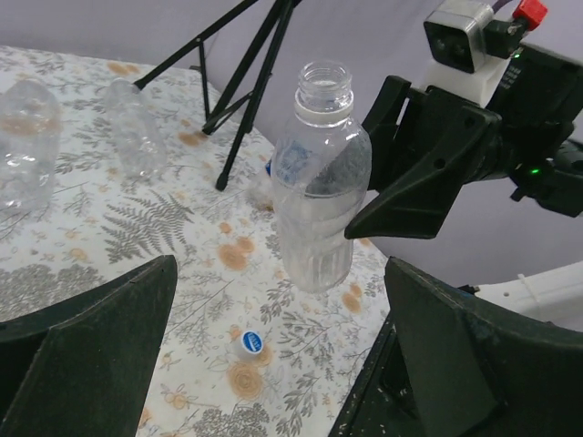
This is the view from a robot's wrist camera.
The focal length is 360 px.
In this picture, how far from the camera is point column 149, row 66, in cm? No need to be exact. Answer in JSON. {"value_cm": 76}
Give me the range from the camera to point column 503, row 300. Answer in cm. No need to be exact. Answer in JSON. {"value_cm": 47}
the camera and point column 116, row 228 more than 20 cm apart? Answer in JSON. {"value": true}
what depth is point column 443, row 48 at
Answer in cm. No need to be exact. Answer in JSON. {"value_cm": 26}
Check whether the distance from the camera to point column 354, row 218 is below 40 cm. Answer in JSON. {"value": true}
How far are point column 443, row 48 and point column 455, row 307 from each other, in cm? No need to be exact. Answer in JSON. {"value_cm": 24}
